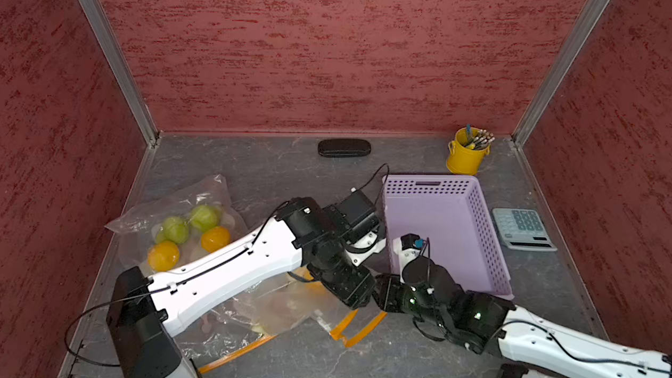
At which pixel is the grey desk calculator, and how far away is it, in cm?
(520, 229), 99.8 cm
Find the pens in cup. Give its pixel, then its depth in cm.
(476, 139), 99.4 cm
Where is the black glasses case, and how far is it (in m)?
(328, 146), 1.185 m
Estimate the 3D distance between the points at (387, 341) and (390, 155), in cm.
55.3
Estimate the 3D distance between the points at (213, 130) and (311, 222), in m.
0.852
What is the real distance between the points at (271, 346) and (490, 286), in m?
0.529
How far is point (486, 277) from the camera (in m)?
0.930
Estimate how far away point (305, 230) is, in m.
0.502
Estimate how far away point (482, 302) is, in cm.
59.3
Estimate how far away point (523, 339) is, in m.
0.532
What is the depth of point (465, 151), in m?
1.075
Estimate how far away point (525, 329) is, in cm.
53.7
